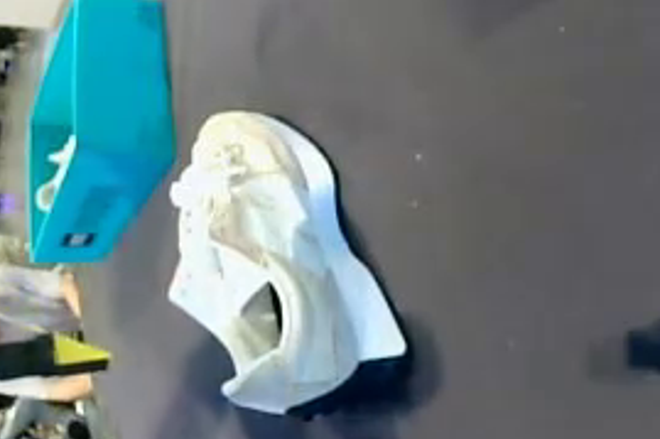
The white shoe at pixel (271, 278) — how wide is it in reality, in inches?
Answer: 5.6
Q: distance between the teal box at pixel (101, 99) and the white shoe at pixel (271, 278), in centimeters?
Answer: 41.3
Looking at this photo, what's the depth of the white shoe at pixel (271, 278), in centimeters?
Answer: 33.7
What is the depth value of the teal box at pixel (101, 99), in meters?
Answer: 0.556
